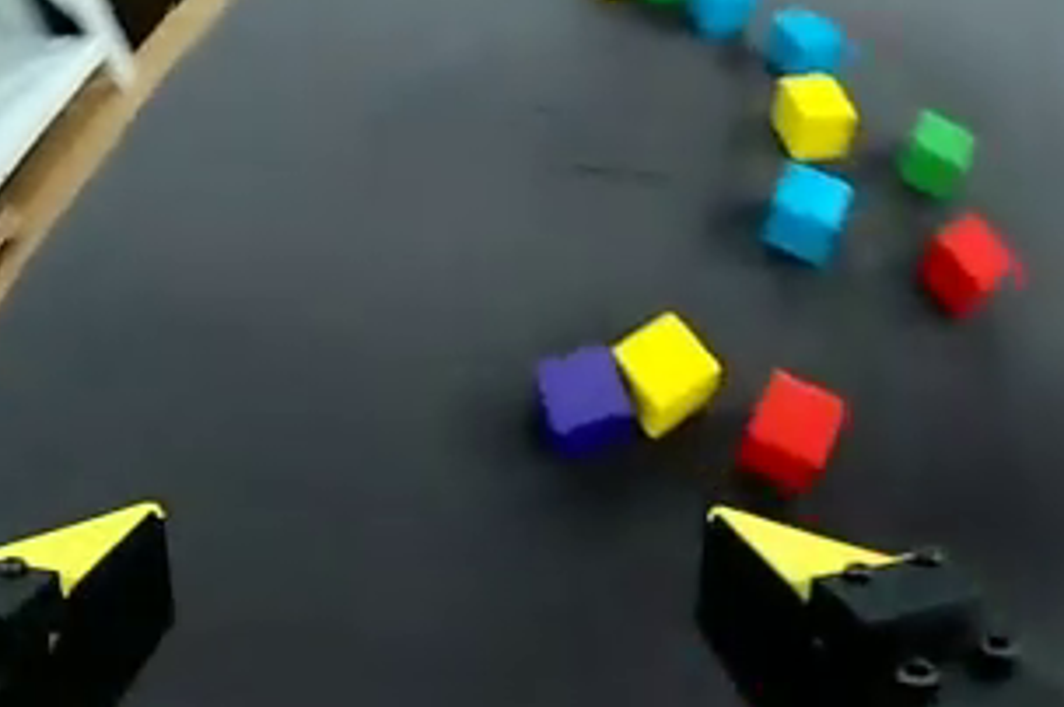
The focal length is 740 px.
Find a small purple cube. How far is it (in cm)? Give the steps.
Position in the image: (582, 390)
Endpoints: (568, 355), (598, 445)
Size in pixels = √((598 − 568)² + (445 − 355)²) = 95 px
Real size ≈ 3.6 cm
Depth = focal length × real size ÷ size in pixels = 740 × 3.6 ÷ 95 = 28.0 cm
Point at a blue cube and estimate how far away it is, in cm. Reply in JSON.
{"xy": [806, 215], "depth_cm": 29.6}
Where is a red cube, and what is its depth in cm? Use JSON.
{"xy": [799, 418], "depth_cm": 24.3}
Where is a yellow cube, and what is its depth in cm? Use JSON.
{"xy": [666, 365], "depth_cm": 26.7}
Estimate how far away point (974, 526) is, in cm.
22.5
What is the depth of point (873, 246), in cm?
31.3
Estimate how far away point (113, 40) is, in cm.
168.0
